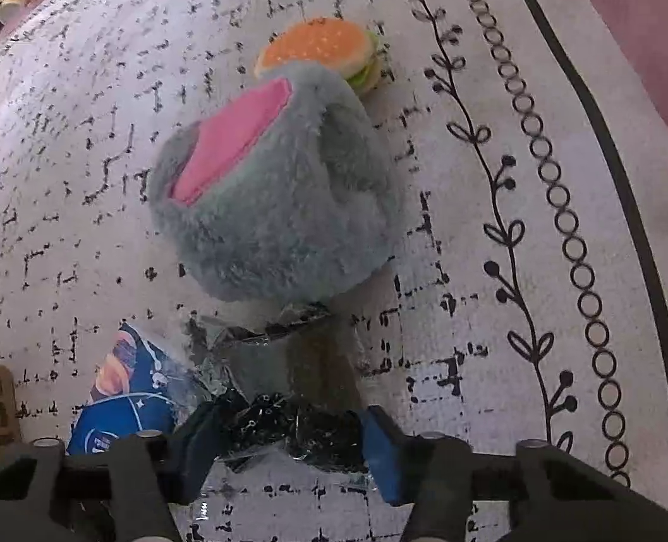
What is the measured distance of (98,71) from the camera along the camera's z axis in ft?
1.046

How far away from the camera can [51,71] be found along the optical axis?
0.379 m

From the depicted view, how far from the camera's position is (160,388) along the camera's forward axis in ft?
0.564

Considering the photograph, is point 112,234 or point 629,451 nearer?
point 629,451

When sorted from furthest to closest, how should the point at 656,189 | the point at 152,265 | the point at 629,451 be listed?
the point at 152,265 → the point at 656,189 → the point at 629,451

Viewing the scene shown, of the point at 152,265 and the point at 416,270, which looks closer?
the point at 416,270

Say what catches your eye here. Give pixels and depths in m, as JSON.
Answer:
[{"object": "small burger plush", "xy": [321, 50], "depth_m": 0.191}]

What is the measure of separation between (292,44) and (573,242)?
5.80 inches

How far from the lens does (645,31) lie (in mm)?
162

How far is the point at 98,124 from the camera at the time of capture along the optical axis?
28.4 centimetres

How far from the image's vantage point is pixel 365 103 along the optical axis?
0.208 m

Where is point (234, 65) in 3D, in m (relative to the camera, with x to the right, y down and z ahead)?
(-0.055, -0.118, 0.247)

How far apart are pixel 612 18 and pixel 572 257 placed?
12.8 centimetres

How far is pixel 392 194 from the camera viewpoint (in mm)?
167

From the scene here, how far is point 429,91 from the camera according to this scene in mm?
200

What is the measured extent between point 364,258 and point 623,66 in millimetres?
154

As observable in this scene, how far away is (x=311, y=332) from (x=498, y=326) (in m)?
0.066

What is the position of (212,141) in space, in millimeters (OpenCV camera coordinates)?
(-38, -42, 144)
